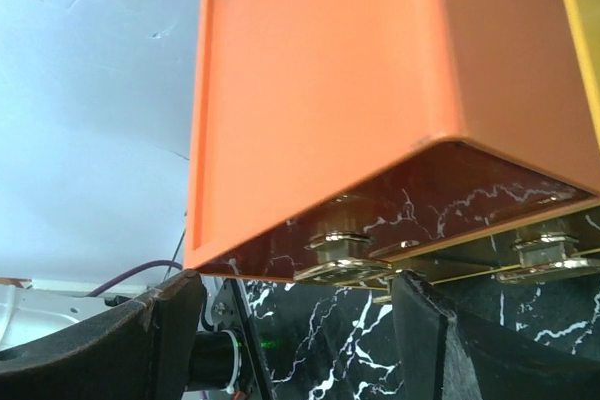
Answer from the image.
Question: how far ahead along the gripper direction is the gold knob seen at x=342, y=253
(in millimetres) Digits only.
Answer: 8

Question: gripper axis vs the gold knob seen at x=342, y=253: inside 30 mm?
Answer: Yes

